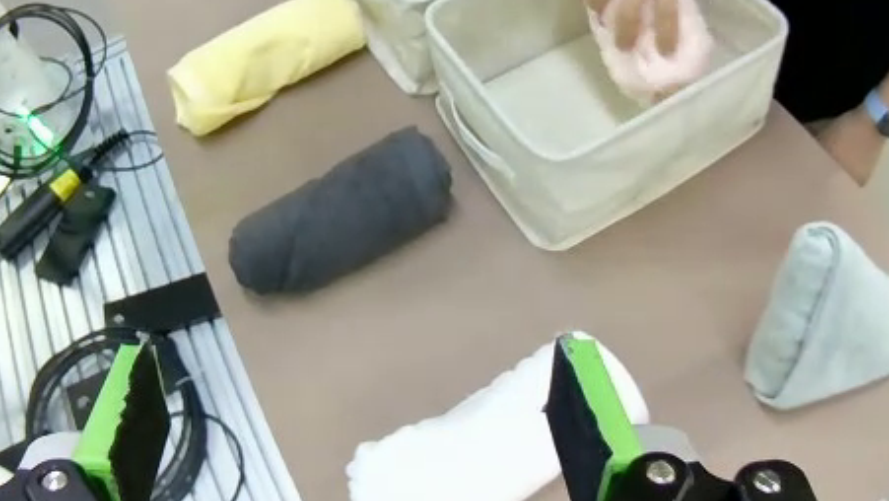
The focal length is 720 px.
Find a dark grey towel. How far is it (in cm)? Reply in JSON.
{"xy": [383, 198], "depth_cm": 61.8}
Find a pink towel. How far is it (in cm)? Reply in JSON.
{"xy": [649, 75], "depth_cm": 59.6}
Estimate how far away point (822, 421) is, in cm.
47.9
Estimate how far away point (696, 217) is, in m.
0.615
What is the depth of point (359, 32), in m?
0.787
